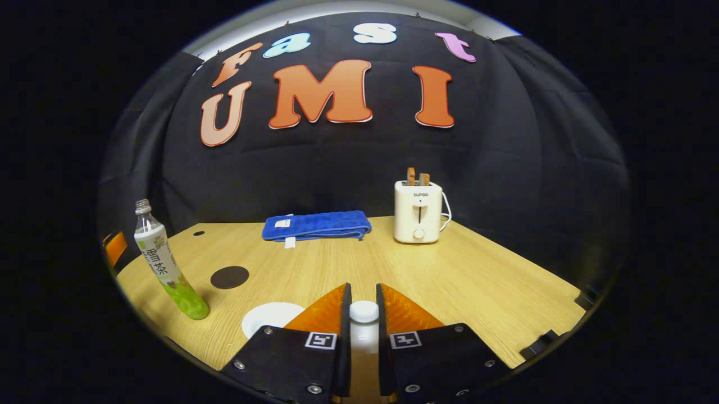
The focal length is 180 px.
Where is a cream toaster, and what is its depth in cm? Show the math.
Position in the image: (418, 212)
Endpoints: (394, 211), (441, 211)
Size in the image = 441 − 394 = 47 px
Physical size ≈ 12.5 cm
Depth = focal length × physical size ÷ size in the image = 180 × 12.5 ÷ 47 = 47.9 cm
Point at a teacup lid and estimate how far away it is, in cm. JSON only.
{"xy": [364, 316], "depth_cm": 9.9}
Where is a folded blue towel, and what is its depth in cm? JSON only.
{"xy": [318, 225], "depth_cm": 60.1}
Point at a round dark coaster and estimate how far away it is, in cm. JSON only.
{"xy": [229, 278], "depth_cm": 28.5}
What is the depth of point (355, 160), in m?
0.650
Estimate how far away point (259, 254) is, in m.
0.422
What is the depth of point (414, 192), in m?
0.433
